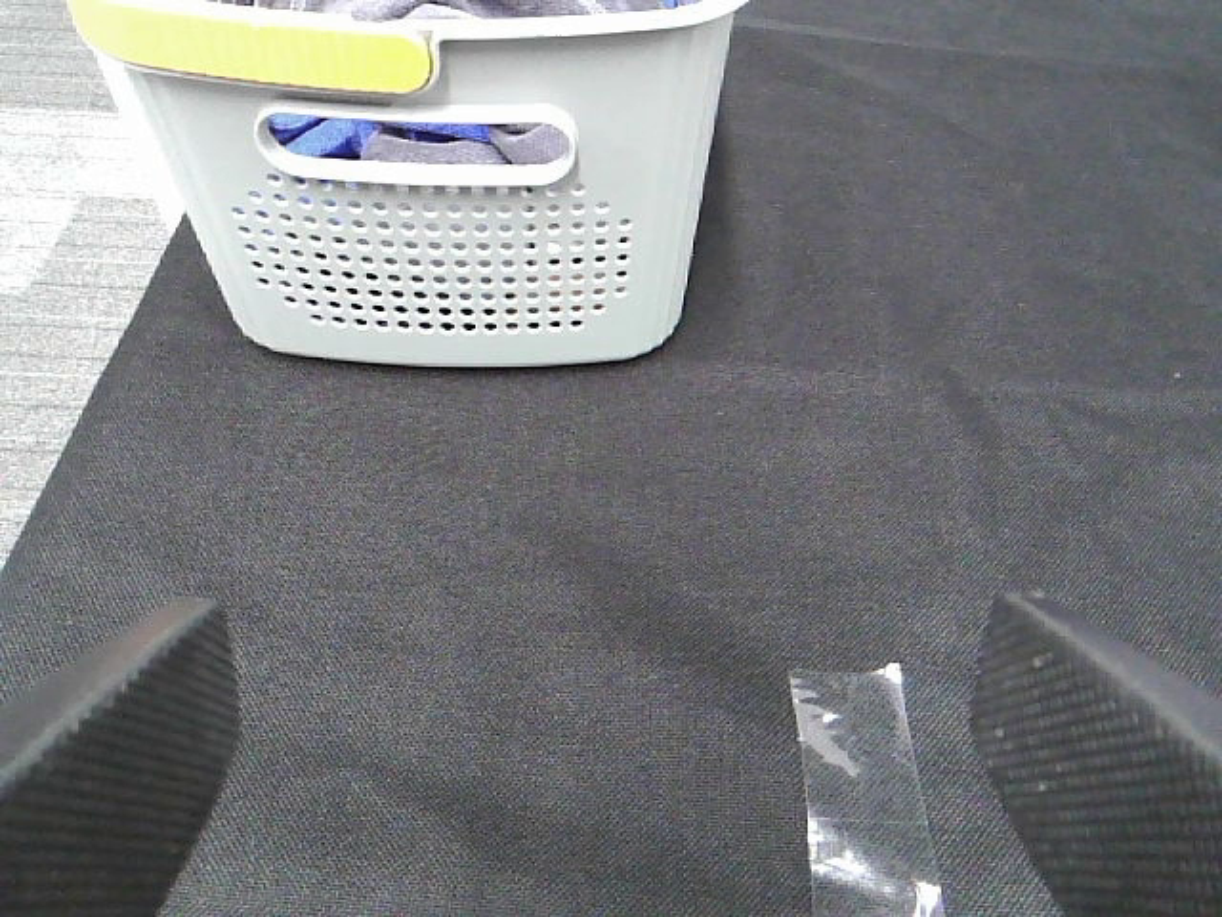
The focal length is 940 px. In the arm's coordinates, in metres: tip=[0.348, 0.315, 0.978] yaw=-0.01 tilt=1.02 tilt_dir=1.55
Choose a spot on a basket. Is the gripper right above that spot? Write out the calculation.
Basket: pixel (459, 287)
Going straight down, the gripper lands: below the picture
Offset right in the picture ≈ -0.059 m
Offset up in the picture ≈ 0.254 m
Picture right, in the arm's axes = (cos(yaw), sin(yaw)) = (cos(-0.01), sin(-0.01)) = (1.000, -0.010)
Picture up, in the arm's axes = (-sin(yaw), cos(yaw)) = (0.010, 1.000)
Move = offset right × picture right + offset up × picture up = -0.059 × (1.000, -0.010) + 0.254 × (0.010, 1.000) = (-0.056, 0.255) m
Target = tip + move = (0.348, 0.315) + (-0.056, 0.255) = (0.292, 0.570) m
Length of the move = √((-0.056)² + 0.255²) = 0.261 m
Lined up (within 0.02 m)? 0.261 ≥ 0.02, so no
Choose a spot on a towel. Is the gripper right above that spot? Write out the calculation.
Towel: pixel (539, 144)
Going straight down, the gripper lands: below the picture
Offset right in the picture ≈ -0.022 m
Offset up in the picture ≈ 0.259 m
Picture right, in the arm's axes = (cos(yaw), sin(yaw)) = (cos(-0.01), sin(-0.01)) = (1.000, -0.010)
Picture up, in the arm's axes = (-sin(yaw), cos(yaw)) = (0.010, 1.000)
Move = offset right × picture right + offset up × picture up = -0.022 × (1.000, -0.010) + 0.259 × (0.010, 1.000) = (-0.019, 0.259) m
Target = tip + move = (0.348, 0.315) + (-0.019, 0.259) = (0.329, 0.574) m
Length of the move = √((-0.019)² + 0.259²) = 0.260 m
Lined up (within 0.02 m)? 0.260 ≥ 0.02, so no
